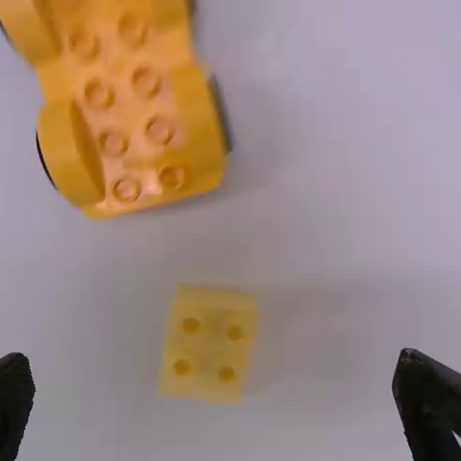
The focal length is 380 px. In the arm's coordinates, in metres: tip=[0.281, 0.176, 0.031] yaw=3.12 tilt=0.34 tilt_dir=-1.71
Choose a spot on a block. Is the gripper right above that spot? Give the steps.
Block: pixel (206, 344)
Where the gripper would land: (207, 312)
Offset right in the picture ≈ -0.001 m
Offset up in the picture ≈ -0.012 m
Picture right, in the arm's axes = (cos(yaw), sin(yaw)) = (cos(3.12), sin(3.12)) = (-1.000, 0.022)
Picture up, in the arm's axes = (-sin(yaw), cos(yaw)) = (-0.022, -1.000)
Move = offset right · picture right + offset up · picture up = -0.001 · (-1.000, 0.022) + (-0.012) · (-0.022, -1.000) = (0.001, 0.012) m
Goal = tip + move = (0.281, 0.176) + (0.001, 0.012) = (0.282, 0.188) m
Length of the move = √(0.001² + 0.012²) = 0.012 m
Lined up (within 0.02 m)? 0.012 < 0.02, so yes
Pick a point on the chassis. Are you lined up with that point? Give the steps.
Chassis: pixel (121, 125)
Where the gripper would land: (207, 312)
Offset right in the picture ≈ -0.027 m
Offset up in the picture ≈ 0.068 m
Picture right, in the arm's axes = (cos(yaw), sin(yaw)) = (cos(3.12), sin(3.12)) = (-1.000, 0.022)
Picture up, in the arm's axes = (-sin(yaw), cos(yaw)) = (-0.022, -1.000)
Move = offset right · picture right + offset up · picture up = -0.027 · (-1.000, 0.022) + 0.068 · (-0.022, -1.000) = (0.026, -0.069) m
Goal = tip + move = (0.281, 0.176) + (0.026, -0.069) = (0.307, 0.107) m
Length of the move = √(0.026² + (-0.069)²) = 0.074 m
Lined up (within 0.02 m)? 0.074 ≥ 0.02, so no
